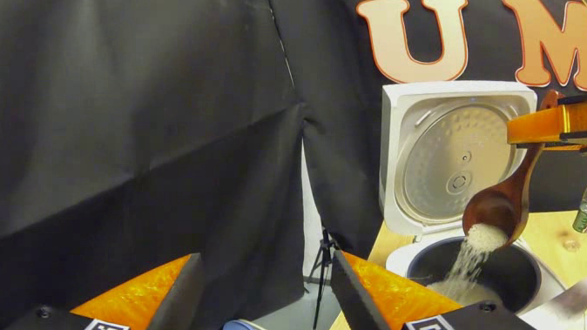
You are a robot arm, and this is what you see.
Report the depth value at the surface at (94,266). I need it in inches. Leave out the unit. 13.6
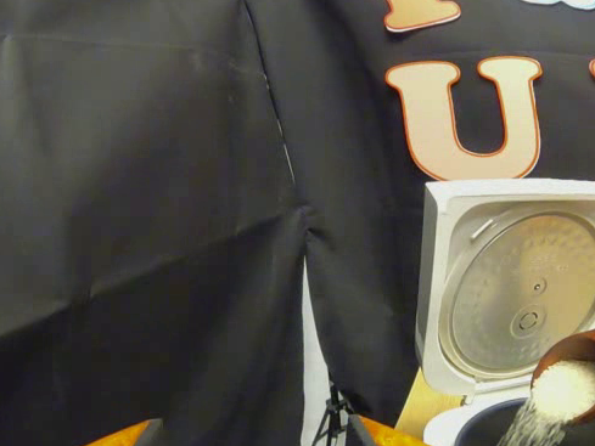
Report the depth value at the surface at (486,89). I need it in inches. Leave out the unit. 27.8
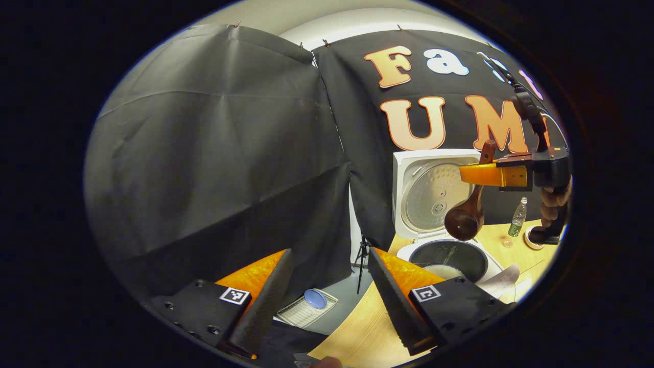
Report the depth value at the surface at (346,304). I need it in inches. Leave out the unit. 38.9
